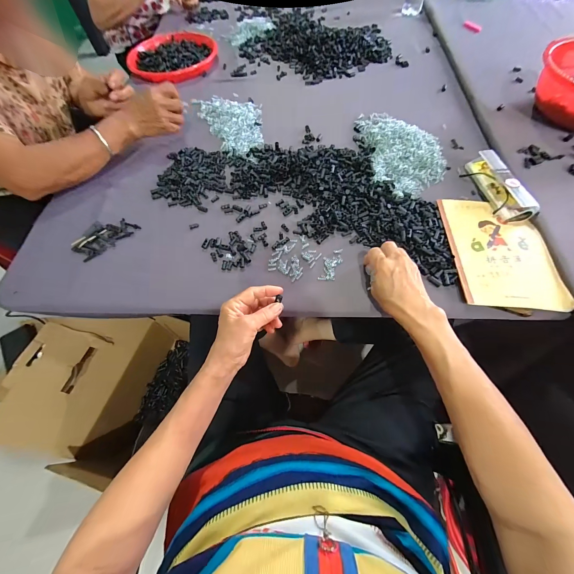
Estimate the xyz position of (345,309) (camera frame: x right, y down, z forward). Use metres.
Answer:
(0.088, 0.033, 0.398)

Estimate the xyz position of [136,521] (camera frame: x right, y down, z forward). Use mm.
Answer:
(-146, 227, 256)

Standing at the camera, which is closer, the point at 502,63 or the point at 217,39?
the point at 502,63

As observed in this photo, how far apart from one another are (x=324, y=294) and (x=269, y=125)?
462 mm

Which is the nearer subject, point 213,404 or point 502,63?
point 213,404

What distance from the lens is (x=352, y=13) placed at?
3.087 feet

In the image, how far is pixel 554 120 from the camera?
21.66 inches

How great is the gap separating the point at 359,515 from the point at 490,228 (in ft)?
1.506

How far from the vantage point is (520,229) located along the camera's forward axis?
17.16 inches

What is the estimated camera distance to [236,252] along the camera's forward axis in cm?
44.9

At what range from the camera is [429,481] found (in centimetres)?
38.1

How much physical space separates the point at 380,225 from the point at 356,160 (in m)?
0.159

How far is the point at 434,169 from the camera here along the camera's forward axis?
0.524 meters

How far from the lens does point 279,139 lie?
59.8 cm

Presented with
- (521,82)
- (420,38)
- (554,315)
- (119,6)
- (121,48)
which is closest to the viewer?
(554,315)

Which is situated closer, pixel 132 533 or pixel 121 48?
pixel 132 533

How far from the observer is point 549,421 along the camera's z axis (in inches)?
16.74

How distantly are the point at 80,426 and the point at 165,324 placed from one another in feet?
1.045

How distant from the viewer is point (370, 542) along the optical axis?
24.5 centimetres

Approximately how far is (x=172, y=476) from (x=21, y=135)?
76.0 centimetres

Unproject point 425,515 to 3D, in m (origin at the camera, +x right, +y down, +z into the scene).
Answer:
(0.160, 0.264, 0.305)

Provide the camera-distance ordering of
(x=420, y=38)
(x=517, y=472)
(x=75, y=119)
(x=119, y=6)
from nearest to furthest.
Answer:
(x=517, y=472), (x=75, y=119), (x=420, y=38), (x=119, y=6)

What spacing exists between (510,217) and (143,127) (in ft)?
2.315
